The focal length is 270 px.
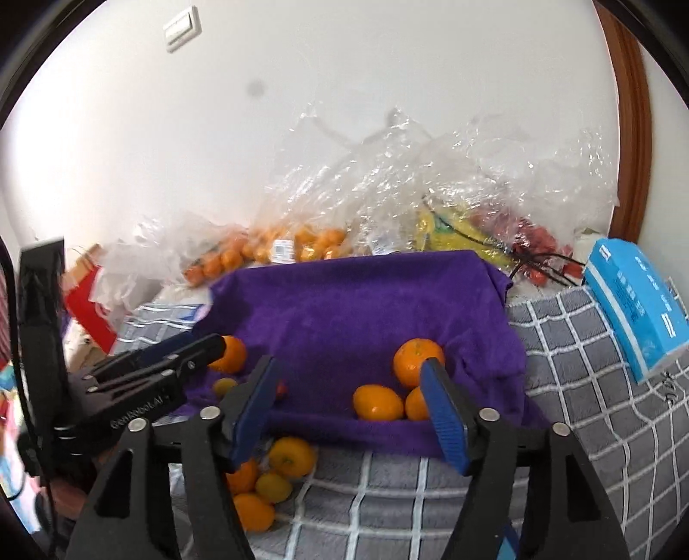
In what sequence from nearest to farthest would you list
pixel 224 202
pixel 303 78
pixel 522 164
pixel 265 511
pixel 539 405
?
pixel 265 511 < pixel 539 405 < pixel 522 164 < pixel 303 78 < pixel 224 202

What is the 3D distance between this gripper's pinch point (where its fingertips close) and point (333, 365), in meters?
0.12

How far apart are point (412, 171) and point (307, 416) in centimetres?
30.5

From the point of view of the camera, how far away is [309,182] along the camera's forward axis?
368 millimetres

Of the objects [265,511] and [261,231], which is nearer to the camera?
[265,511]

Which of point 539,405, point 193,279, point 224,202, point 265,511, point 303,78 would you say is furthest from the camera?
point 224,202

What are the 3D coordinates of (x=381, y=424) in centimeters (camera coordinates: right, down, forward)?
(2.1, 8.7, 16.1)

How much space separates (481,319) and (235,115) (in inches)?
18.87

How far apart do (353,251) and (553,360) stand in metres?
0.27

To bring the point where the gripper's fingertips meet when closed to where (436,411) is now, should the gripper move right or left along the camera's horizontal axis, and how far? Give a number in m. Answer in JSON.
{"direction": "right", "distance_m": 0.032}

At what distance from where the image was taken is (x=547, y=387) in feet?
0.56

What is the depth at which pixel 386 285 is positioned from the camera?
31.3 cm

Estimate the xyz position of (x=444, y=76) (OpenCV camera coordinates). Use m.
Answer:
(0.139, -0.318, 0.273)

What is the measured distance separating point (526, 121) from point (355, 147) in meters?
0.28

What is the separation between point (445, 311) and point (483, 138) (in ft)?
0.59

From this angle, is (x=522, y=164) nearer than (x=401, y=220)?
Yes

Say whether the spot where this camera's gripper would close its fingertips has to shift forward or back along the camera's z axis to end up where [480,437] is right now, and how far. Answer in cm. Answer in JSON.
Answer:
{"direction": "back", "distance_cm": 6.3}

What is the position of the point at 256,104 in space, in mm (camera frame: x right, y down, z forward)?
(-156, -314, 340)

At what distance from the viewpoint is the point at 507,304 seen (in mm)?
251

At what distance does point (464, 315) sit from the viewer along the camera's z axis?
249 millimetres

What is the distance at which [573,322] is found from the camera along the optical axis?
7.96 inches

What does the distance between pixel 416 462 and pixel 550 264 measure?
273 millimetres

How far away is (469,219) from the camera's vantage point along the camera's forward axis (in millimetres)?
295

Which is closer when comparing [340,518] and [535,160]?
[340,518]

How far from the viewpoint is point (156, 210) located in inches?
19.68

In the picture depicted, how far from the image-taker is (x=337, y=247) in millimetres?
379

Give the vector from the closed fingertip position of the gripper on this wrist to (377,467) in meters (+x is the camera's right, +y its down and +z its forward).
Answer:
(0.020, 0.092, 0.036)
